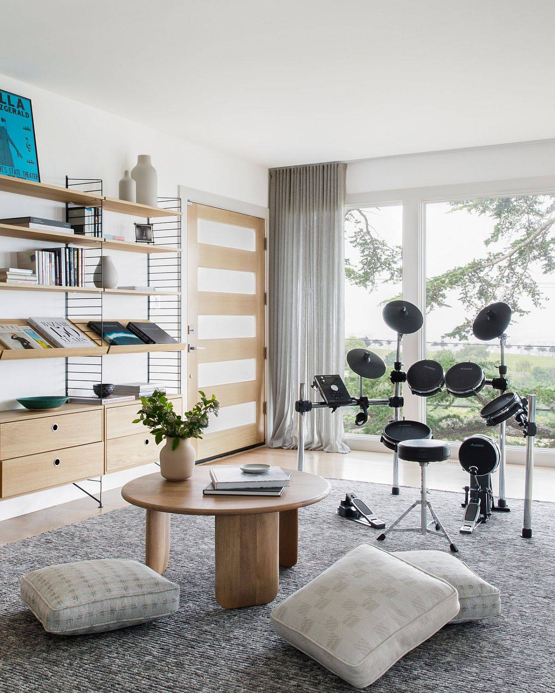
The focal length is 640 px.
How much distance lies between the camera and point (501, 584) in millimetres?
2895

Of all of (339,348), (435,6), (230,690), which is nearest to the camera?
(230,690)

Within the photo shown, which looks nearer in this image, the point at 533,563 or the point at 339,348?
the point at 533,563

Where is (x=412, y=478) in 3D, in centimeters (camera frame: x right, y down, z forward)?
(105, 102, 495)

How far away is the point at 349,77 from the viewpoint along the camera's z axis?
3.85 metres

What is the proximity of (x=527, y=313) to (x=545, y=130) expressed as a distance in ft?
4.86

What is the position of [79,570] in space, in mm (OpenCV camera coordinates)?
(-768, 872, 2484)

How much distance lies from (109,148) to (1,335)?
66.8 inches

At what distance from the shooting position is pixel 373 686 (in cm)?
206

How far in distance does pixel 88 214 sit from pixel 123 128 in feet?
2.92

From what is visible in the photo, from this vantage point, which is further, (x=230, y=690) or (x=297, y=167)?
(x=297, y=167)

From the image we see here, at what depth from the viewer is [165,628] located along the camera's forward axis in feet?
8.07

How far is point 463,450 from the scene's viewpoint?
3.89 meters

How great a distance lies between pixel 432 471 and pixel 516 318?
153 cm

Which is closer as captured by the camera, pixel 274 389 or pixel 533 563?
pixel 533 563

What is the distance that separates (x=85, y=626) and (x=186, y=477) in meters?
0.83

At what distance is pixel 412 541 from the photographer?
345 centimetres

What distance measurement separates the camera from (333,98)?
4215mm

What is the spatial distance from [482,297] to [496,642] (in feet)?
12.4

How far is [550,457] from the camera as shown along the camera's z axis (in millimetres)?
5391

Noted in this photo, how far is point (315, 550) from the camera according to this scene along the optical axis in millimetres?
3322

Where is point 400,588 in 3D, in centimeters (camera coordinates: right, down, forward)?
(43, 86, 226)

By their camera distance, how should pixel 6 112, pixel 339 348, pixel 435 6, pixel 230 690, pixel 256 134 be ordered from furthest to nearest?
pixel 339 348 > pixel 256 134 > pixel 6 112 > pixel 435 6 > pixel 230 690
